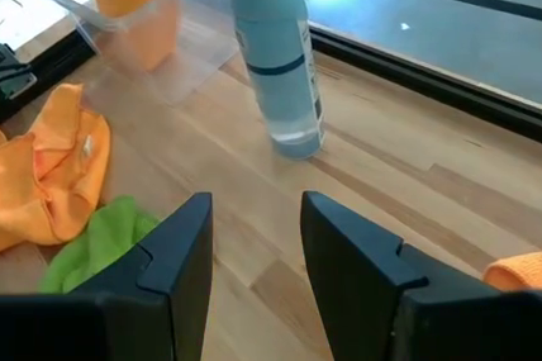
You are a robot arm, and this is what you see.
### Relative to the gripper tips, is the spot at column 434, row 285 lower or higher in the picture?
lower

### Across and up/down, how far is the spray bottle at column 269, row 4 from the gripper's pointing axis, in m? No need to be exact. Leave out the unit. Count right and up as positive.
(0.02, 0.04)

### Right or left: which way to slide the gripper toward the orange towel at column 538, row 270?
right

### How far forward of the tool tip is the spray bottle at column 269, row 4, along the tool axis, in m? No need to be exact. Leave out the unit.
0.22

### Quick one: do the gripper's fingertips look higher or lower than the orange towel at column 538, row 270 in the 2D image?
higher

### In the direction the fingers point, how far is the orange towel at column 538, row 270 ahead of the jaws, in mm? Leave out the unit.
140

